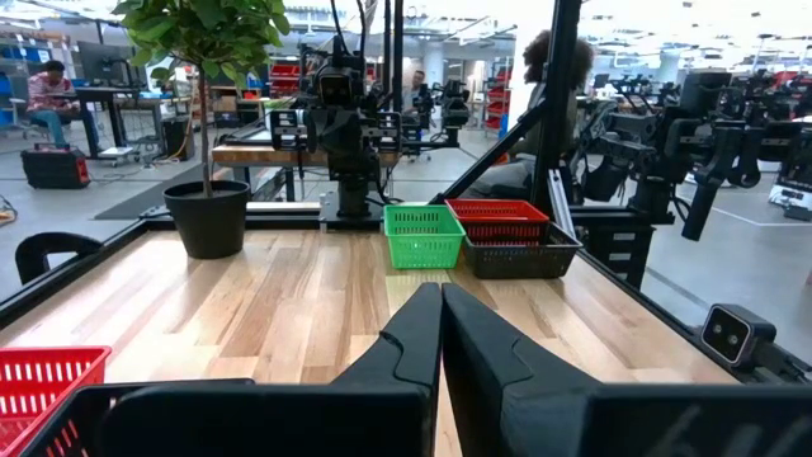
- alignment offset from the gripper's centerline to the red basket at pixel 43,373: Left by 30.4 cm, down by 16.4 cm.
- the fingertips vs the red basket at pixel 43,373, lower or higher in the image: Higher.
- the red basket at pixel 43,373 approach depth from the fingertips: 17.1 cm.
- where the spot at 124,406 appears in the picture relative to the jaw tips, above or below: Below.
